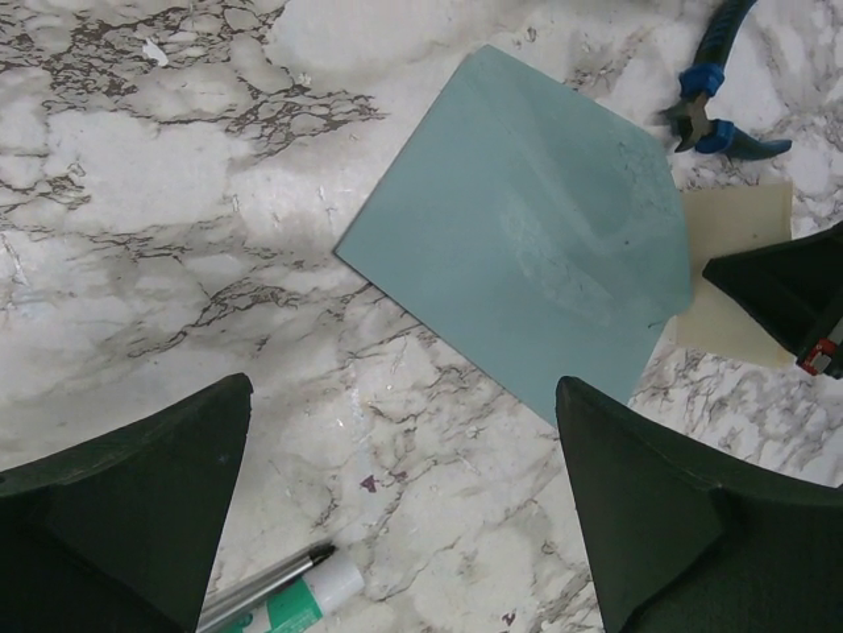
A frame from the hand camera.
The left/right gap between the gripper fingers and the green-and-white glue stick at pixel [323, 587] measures 3.7 centimeters left.
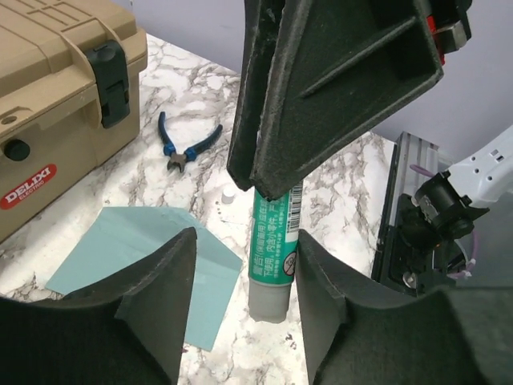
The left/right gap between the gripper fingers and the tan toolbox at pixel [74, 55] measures 20.0 centimeters left.
